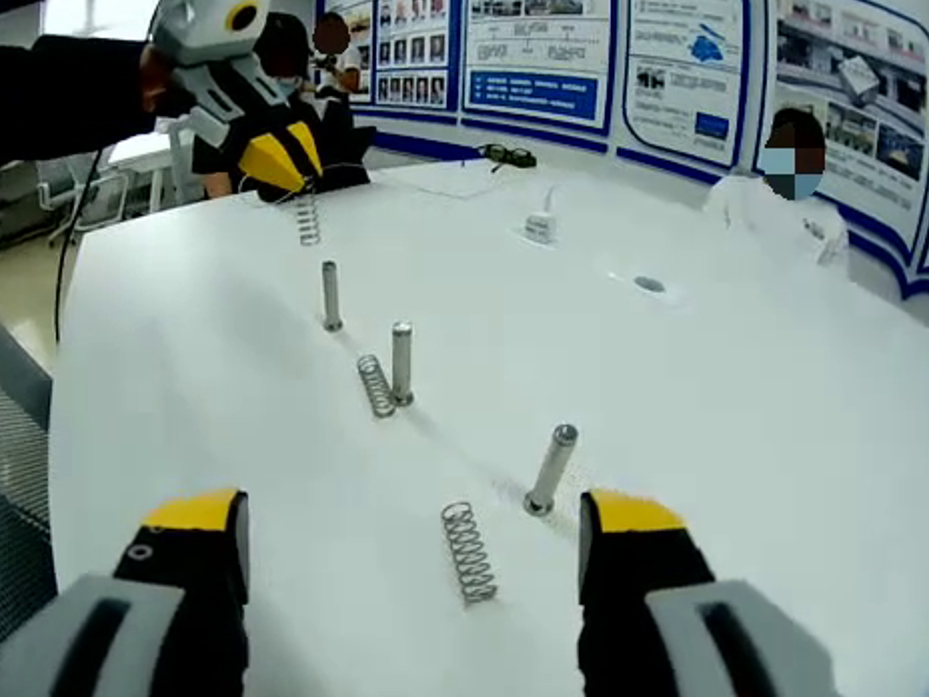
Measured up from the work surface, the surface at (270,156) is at 148 mm.
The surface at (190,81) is 207 mm above the work surface.
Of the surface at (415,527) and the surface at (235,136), the surface at (415,527) is lower.
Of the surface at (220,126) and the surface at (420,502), the surface at (420,502) is lower.
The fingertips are 76 mm off the work surface.
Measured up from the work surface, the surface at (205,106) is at 187 mm.
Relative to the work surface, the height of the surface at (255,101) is 186 mm.
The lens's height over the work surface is 189 mm.
